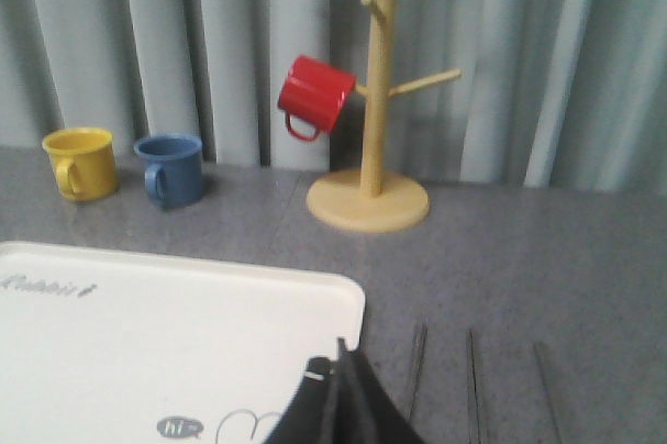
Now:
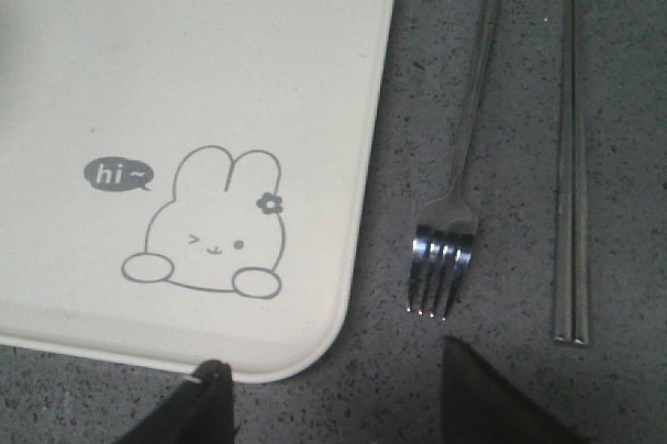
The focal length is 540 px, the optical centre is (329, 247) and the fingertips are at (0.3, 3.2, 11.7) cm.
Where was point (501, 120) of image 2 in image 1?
[431, 397]
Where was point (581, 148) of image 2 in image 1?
[483, 417]
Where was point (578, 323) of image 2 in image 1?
out of view
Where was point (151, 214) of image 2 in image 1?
out of view
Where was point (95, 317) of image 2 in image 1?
out of view
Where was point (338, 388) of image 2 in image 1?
out of view
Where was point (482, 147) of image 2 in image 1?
[420, 414]
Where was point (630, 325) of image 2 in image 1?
out of view
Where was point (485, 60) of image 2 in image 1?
[418, 362]
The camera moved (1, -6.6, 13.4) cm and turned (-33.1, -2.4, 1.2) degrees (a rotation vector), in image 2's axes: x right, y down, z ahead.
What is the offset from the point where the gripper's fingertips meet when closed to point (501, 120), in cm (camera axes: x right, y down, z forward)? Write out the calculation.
In image 1: (431, 397)
Lens distortion: small
With the camera's turn undone = (431, 397) rotated by (33.1, 2.4, -1.2) degrees = (456, 73)
Shift in y = 73 − 120 = -47 px
Pixels from centre = 73 − 247 = -174 px
Depth = (focal length × move down − pixels from centre × move ahead) ÷ shift = (540 × (-6.6) − (-174) × 13.4) ÷ (-47) = (-3564 − (-2331.6)) ÷ (-47) = -1232.4 ÷ (-47) = 26.2 cm
Right of the camera = (x − centre x) × depth ÷ focal length = (501 − 329) × 26.2 ÷ 540 = 8.3 cm
Down from the camera = (y − centre y) × depth ÷ focal length = (120 − 247) × 26.2 ÷ 540 = -6.2 cm
From the fingertips = (right, down, depth) − fingertips = (8.3, -6.2, 26.2) − (0.3, 3.2, 11.7) = (8.0, -9.4, 14.5) cm
Would the fingertips close on that exact spot? no
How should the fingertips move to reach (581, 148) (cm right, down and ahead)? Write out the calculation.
In image 1: (483, 417)
Lens distortion: small
With the camera's turn undone = (483, 417) rotated by (33.1, 2.4, -1.2) degrees = (507, 92)
Shift in x = 507 − 581 = -74 px
Pixels from centre = 507 − 329 = 178 px
Depth = (focal length × move right − pixels from centre × move ahead) ÷ shift = (540 × 1 − 178 × 13.4) ÷ (-74) = (540 − 2385.2) ÷ (-74) = -1845.2 ÷ (-74) = 24.9 cm
Right of the camera = (x − centre x) × depth ÷ focal length = (581 − 329) × 24.9 ÷ 540 = 11.6 cm
Down from the camera = (y − centre y) × depth ÷ focal length = (148 − 247) × 24.9 ÷ 540 = -4.6 cm
From the fingertips = (right, down, depth) − fingertips = (11.6, -4.6, 24.9) − (0.3, 3.2, 11.7) = (11.3, -7.8, 13.2) cm
Would the fingertips close on that exact spot? no
